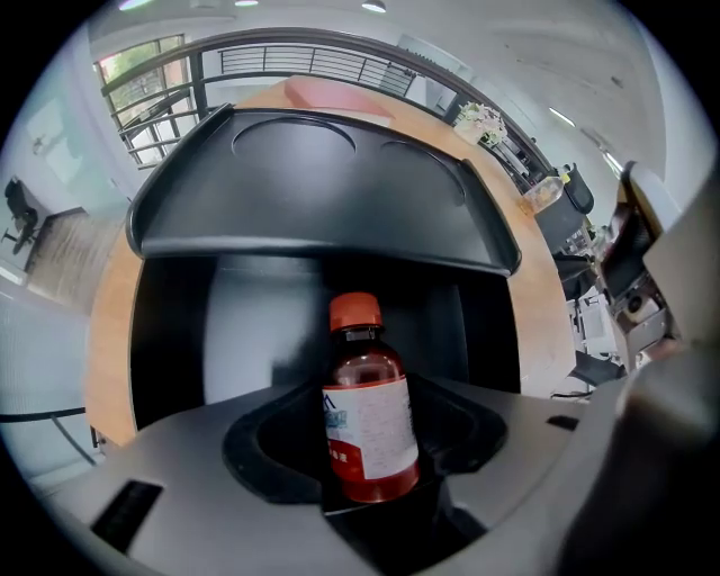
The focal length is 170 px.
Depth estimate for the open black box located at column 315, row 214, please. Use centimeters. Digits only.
7.4

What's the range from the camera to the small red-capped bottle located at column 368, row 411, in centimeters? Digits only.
6.5

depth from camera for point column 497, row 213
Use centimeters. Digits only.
11.8

